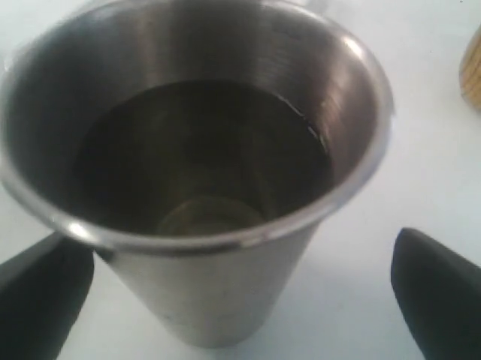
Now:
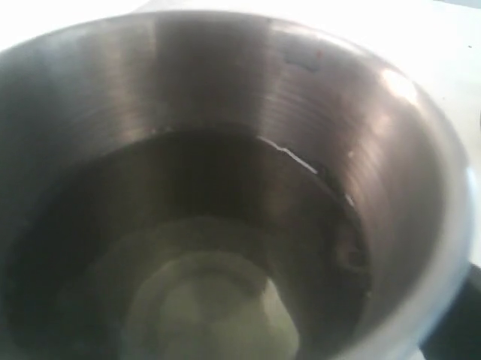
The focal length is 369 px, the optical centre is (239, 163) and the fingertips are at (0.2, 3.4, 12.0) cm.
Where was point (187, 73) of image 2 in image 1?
[196, 38]
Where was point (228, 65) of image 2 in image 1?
[228, 31]
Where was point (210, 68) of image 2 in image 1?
[214, 34]
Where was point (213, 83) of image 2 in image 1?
[217, 46]
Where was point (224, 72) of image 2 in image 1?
[225, 37]
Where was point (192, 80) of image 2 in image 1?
[199, 44]
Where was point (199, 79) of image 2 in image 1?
[205, 43]
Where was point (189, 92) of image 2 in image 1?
[197, 54]
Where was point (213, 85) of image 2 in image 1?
[217, 47]
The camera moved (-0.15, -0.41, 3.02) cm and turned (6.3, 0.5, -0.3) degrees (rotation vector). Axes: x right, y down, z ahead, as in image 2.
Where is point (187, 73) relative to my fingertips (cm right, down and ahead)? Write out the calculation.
In image 1: (196, 38)
Lens distortion: small
Without the rotation = (196, 38) rotated by (-6.3, -0.5, 0.3) degrees = (195, 81)
Disparity in x = 195 − 187 = 8 px, too small to triangulate
Estimated depth ≈ 10.2 cm
Right of the camera = (x − centre x) × depth ÷ focal length = (187 − 239) × 10.2 ÷ 369 = -1.4 cm
Down from the camera = (y − centre y) × depth ÷ focal length = (73 − 163) × 10.2 ÷ 369 = -2.5 cm
Offset = (right, down, depth) − fingertips = (-1.4, -2.5, 10.2) − (0.2, 3.4, 12.0) = (-1.6, -5.9, -1.8) cm
Between the fingers? no
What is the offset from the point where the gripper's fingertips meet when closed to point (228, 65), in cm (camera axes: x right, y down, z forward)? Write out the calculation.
In image 1: (228, 31)
Lens distortion: small, but the parallax is too slight for a reliable depth
Estimated depth ≈ 10.1 cm
Right of the camera = (x − centre x) × depth ÷ focal length = (228 − 239) × 10.1 ÷ 369 = -0.3 cm
Down from the camera = (y − centre y) × depth ÷ focal length = (65 − 163) × 10.1 ÷ 369 = -2.7 cm
Offset = (right, down, depth) − fingertips = (-0.3, -2.7, 10.1) − (0.2, 3.4, 12.0) = (-0.5, -6.1, -1.9) cm
Between the fingers? no
